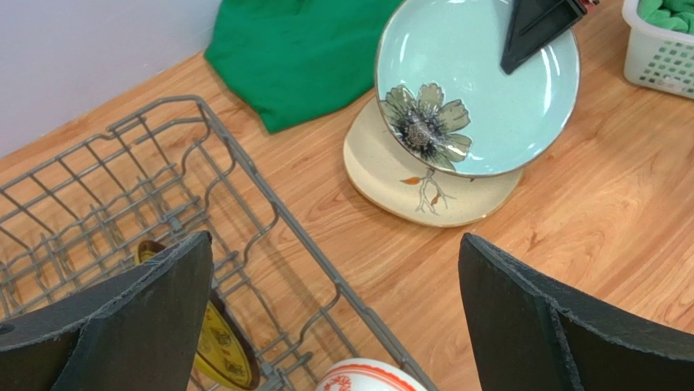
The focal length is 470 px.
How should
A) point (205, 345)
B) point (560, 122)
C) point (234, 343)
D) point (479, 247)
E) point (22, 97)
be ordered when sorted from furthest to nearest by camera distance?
point (22, 97)
point (560, 122)
point (234, 343)
point (205, 345)
point (479, 247)

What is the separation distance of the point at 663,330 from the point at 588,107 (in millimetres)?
561

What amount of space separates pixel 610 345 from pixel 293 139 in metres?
0.525

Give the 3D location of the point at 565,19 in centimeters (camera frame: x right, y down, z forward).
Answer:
(20.1, -16.2, 43.3)

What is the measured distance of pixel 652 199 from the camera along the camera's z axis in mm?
502

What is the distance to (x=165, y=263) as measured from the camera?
0.363 feet

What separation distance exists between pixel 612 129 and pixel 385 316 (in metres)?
0.351

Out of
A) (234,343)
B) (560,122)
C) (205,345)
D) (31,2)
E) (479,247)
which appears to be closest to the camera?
(479,247)

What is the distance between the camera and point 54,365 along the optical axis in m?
0.064

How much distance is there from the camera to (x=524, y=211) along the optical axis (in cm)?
50.4

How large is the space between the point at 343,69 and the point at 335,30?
72 millimetres

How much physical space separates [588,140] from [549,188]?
0.287ft

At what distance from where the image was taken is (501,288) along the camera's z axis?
11.1 centimetres

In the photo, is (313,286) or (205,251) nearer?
(205,251)

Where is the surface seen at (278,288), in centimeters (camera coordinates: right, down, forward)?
(-6.9, 9.4, 47.4)

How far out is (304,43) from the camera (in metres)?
0.614

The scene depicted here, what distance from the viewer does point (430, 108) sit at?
0.484 meters

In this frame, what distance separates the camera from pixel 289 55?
0.595 metres

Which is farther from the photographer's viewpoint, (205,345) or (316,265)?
(316,265)

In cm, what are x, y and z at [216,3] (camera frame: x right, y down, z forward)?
(-18.0, -26.5, 64.0)

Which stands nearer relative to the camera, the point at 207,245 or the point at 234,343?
the point at 207,245

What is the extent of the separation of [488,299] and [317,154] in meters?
0.453

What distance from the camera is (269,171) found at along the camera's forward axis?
553 mm
